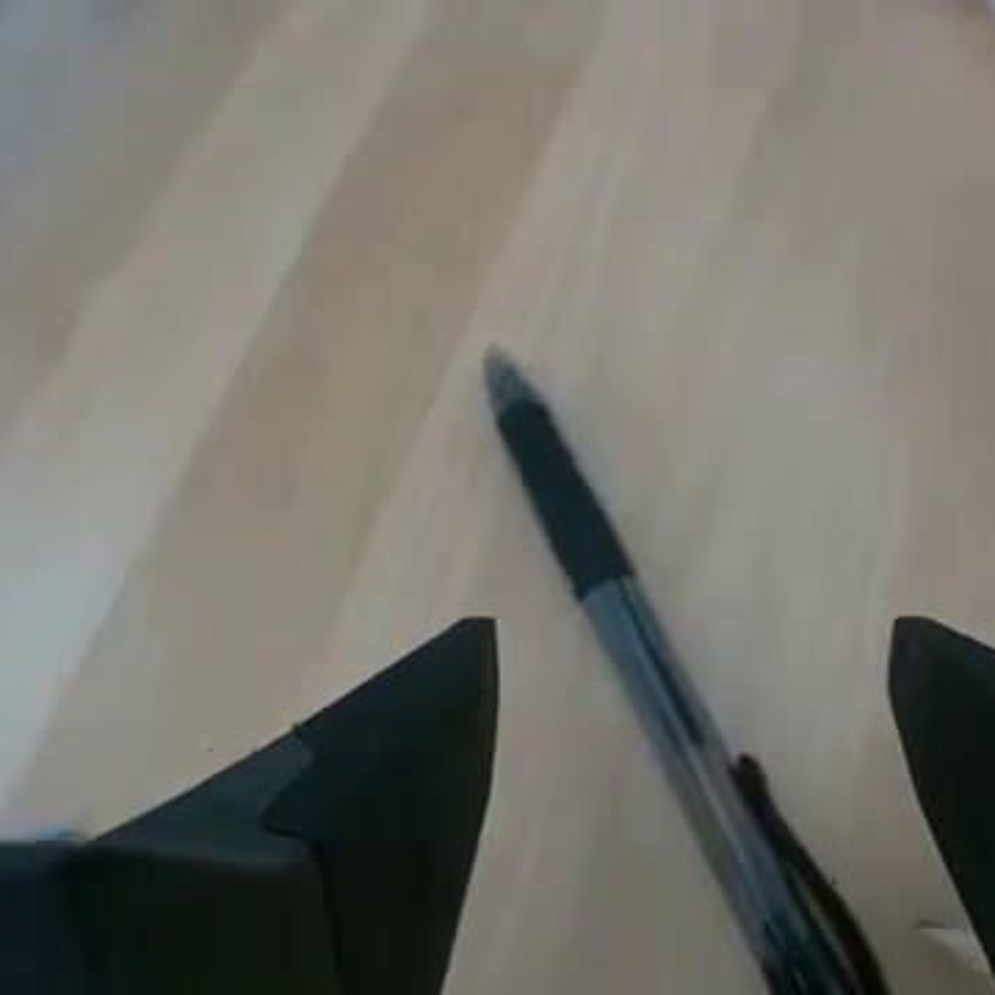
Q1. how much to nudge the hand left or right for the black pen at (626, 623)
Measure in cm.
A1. left: 0.9

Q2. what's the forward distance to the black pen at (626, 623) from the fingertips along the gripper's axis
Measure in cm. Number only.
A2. 3.3

